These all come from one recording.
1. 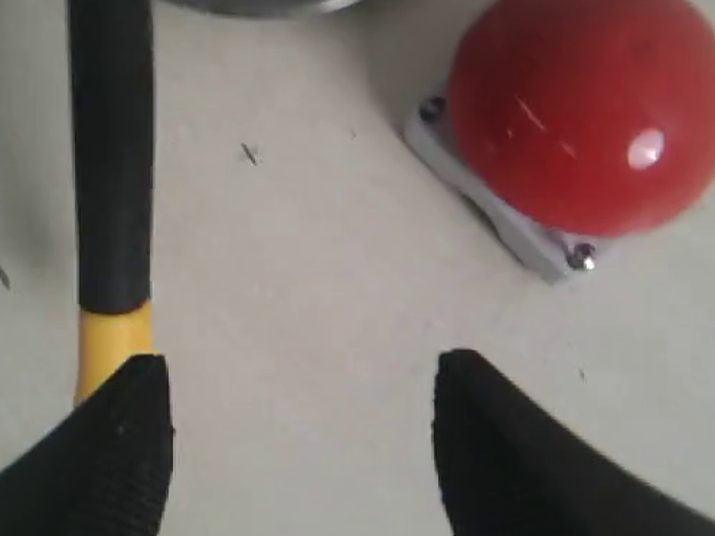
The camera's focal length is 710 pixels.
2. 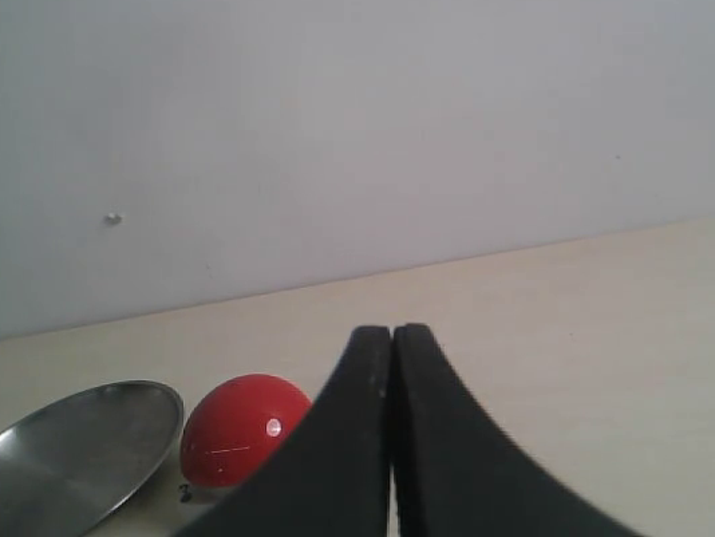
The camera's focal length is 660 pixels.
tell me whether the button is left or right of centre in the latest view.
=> left
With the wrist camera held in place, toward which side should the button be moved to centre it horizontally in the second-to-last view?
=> left
